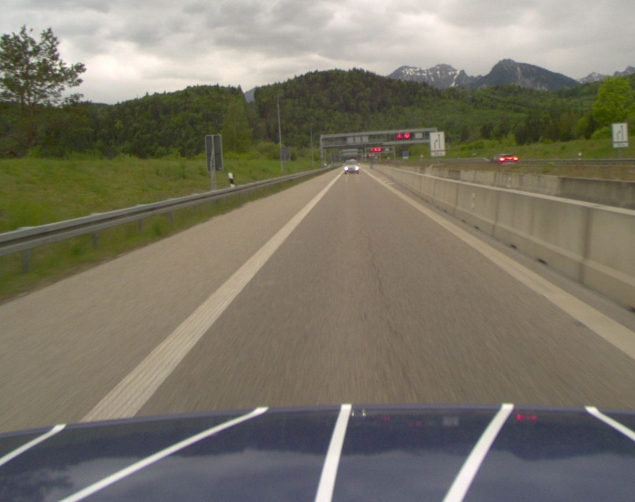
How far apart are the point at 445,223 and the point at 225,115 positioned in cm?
7117

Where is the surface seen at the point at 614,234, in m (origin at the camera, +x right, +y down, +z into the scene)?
(3.08, -0.17, 4.78)

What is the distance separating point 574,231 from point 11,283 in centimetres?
760

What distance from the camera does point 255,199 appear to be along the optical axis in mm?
22182

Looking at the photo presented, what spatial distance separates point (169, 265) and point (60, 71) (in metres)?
21.8

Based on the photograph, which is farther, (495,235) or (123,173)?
(123,173)

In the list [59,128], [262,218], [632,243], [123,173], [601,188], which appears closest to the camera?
[632,243]

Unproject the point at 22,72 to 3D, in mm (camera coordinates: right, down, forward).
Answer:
(-14744, -9013, 23797)

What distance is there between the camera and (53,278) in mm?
7724

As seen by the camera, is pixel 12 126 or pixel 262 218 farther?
pixel 12 126

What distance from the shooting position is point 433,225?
11.7 metres

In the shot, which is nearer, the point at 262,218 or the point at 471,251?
the point at 471,251

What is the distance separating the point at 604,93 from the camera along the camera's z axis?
44.7 meters

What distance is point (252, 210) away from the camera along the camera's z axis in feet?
57.7

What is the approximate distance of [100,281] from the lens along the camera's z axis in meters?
7.60

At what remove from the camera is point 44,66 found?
82.7 feet

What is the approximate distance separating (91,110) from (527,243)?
27499 millimetres

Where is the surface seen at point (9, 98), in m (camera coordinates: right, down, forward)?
(-14.60, -7.34, 22.90)

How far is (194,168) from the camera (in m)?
35.0

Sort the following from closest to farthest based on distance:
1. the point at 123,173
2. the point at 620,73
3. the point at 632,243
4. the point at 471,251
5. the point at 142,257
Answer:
the point at 632,243 < the point at 471,251 < the point at 142,257 < the point at 123,173 < the point at 620,73

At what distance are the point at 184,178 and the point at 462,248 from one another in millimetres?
24065

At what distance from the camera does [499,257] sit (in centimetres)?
785

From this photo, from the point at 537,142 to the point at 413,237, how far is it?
2831 inches
